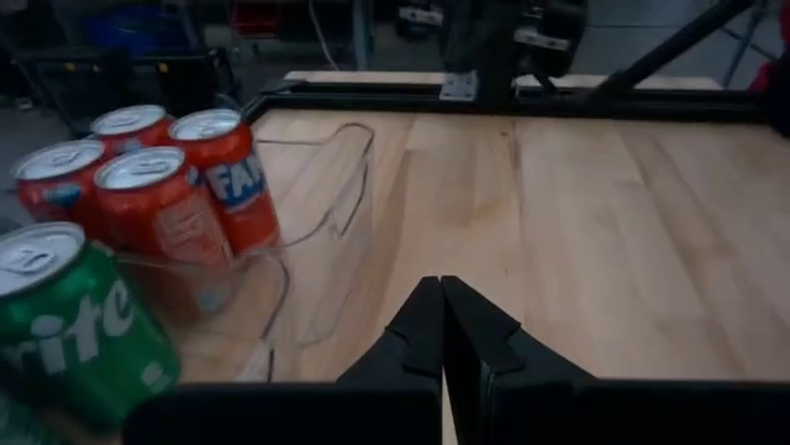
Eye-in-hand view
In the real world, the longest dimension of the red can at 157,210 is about 12.9 cm.
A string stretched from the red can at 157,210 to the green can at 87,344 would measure 8.7 cm.
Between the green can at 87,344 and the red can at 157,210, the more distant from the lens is the red can.
